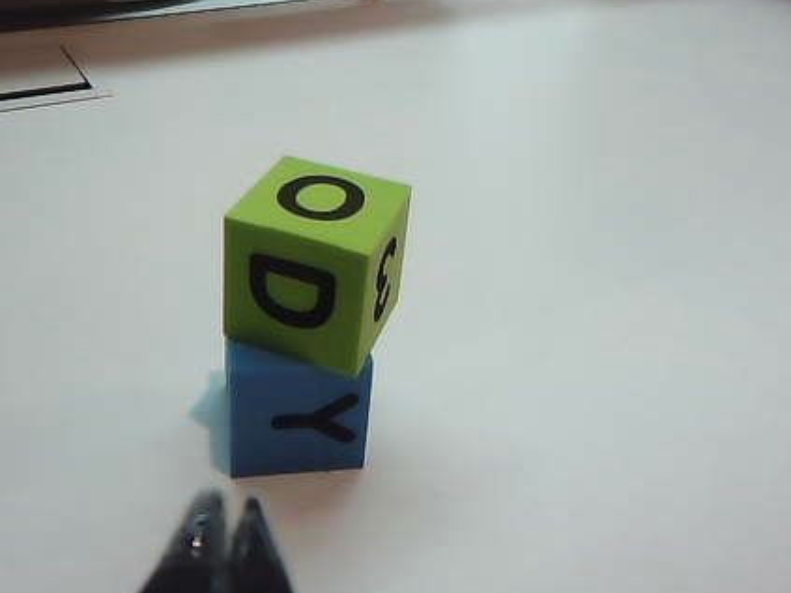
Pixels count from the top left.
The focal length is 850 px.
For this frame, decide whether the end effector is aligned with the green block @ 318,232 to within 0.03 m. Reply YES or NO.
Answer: NO
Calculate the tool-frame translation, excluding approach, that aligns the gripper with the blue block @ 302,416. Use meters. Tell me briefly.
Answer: Go 0.003 m right and 0.137 m down.
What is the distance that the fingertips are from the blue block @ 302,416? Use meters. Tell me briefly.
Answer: Something like 0.211 m.
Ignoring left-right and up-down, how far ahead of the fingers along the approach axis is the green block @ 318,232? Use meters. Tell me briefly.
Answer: Around 0.167 m forward.
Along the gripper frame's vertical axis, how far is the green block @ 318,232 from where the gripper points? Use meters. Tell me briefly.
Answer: It's 0.065 m down in the gripper's frame.
